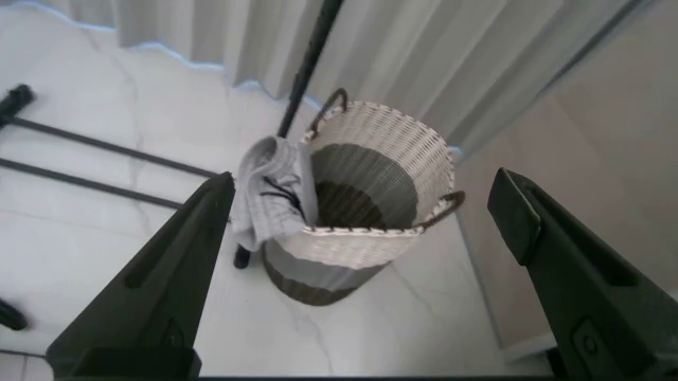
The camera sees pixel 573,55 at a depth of 1304 millimetres.
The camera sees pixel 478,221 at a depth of 1339 millimetres.
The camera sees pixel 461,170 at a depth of 1509 millimetres.
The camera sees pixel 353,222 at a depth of 1112 millimetres.
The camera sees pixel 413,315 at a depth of 1075 millimetres.
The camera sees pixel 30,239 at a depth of 786 millimetres.
